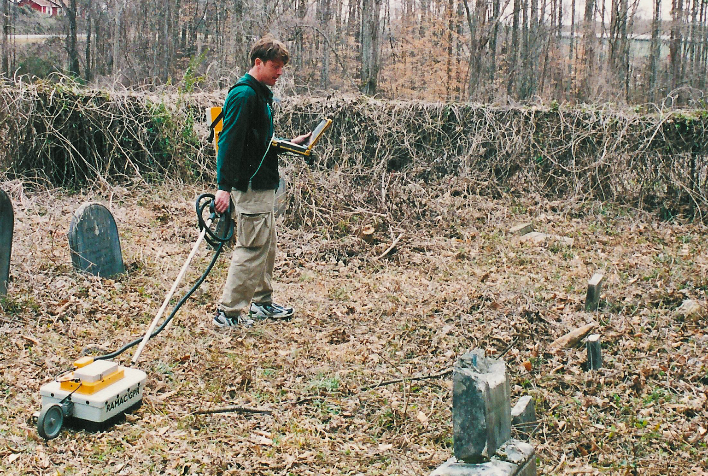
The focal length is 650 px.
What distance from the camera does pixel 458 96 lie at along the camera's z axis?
26.5 metres

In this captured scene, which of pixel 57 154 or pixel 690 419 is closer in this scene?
pixel 690 419

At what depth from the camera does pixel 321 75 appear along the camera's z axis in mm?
27792

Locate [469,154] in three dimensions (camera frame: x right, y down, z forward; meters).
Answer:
(1.82, -1.32, 10.35)

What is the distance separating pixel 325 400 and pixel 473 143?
7080mm

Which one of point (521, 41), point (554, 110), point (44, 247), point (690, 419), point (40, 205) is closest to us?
point (690, 419)

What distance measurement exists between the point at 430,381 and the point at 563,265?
11.1 ft

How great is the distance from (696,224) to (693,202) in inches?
18.8

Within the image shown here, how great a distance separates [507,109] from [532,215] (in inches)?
75.5

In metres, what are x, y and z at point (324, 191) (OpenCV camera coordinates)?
(-0.40, -0.63, 8.80)

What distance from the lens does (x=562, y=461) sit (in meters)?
3.37

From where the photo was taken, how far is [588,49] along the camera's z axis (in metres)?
30.4

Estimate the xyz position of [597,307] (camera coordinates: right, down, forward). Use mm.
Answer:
(1997, 570, 5458)

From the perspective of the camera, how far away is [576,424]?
12.3 ft

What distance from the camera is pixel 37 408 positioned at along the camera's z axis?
12.3ft

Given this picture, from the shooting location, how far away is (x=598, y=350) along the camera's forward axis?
4.43 meters

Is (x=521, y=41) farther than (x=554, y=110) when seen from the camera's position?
Yes

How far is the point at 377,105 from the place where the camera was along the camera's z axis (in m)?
10.4

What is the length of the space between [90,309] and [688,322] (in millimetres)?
4887

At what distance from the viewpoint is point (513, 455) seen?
100 inches

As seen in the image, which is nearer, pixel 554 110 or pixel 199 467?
pixel 199 467

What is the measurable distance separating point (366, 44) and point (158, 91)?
13.4 metres

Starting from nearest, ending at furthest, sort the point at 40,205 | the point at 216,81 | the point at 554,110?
the point at 40,205 → the point at 554,110 → the point at 216,81
